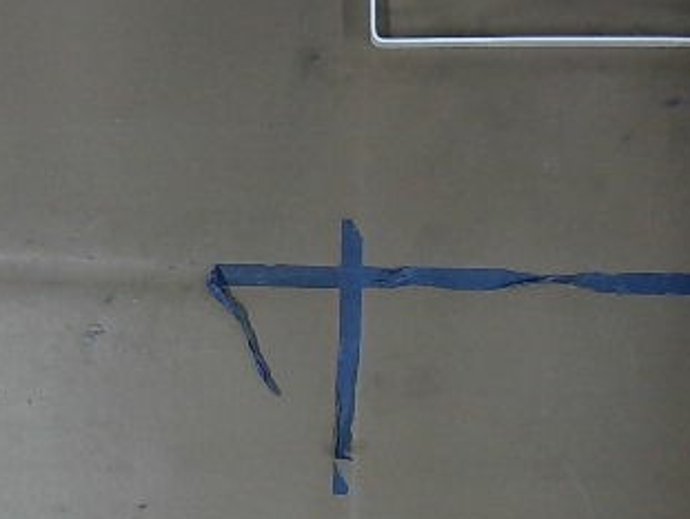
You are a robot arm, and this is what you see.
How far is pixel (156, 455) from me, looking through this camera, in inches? ~18.7 in.
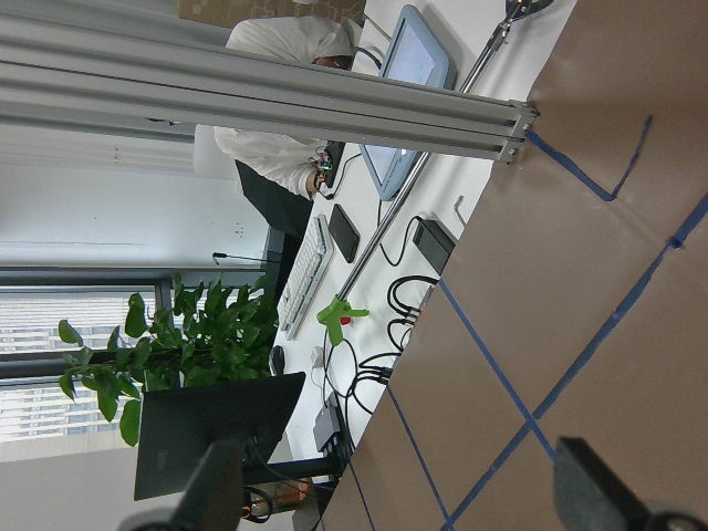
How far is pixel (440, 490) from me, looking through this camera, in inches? ~28.8 in.
